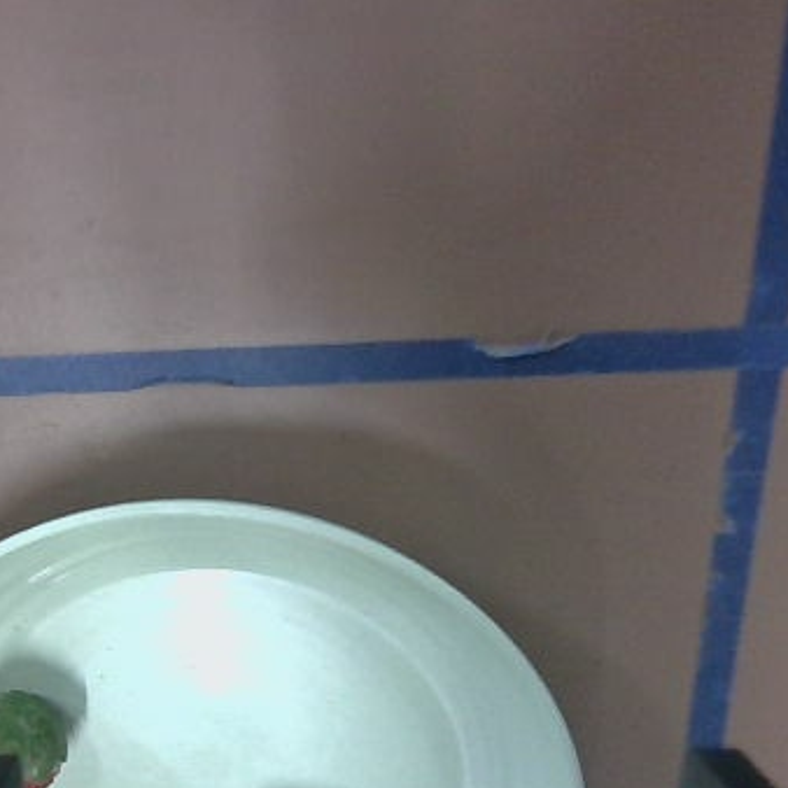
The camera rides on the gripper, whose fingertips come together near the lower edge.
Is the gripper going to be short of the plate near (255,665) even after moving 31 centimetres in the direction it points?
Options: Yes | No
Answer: No
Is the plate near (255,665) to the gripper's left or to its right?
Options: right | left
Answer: left
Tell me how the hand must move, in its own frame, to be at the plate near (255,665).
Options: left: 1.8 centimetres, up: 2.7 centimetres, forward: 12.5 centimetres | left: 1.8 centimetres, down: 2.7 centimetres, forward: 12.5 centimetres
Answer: left: 1.8 centimetres, down: 2.7 centimetres, forward: 12.5 centimetres
